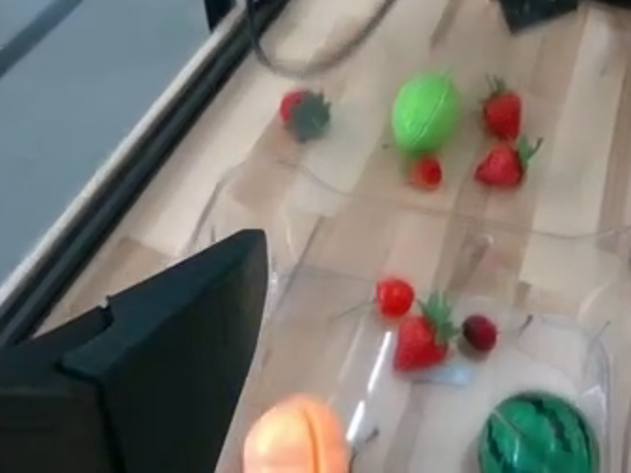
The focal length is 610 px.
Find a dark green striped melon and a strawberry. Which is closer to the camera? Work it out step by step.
Dark green striped melon: at (539, 447), depth ≈ 29.3 cm
Strawberry: at (502, 166), depth ≈ 44.6 cm
Depths: 29.3 < 44.6
Closer to the camera: dark green striped melon
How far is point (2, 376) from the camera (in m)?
0.057
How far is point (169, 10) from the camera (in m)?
1.837
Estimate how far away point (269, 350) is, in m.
0.376
